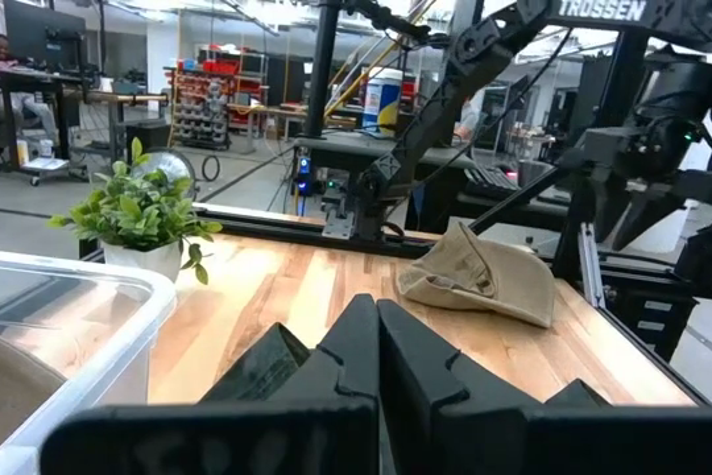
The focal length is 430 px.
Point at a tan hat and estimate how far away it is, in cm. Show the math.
Location: (474, 275)
Opposite edges: (420, 259), (553, 284)
Size in pixels = √((553 - 420)² + (284 - 259)²) = 135 px
Real size ≈ 19.5 cm
Depth = focal length × real size / size in pixels = 430 × 19.5 / 135 = 62.1 cm
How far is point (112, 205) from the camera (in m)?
0.466
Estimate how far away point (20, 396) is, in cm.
24.9
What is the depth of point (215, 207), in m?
0.846
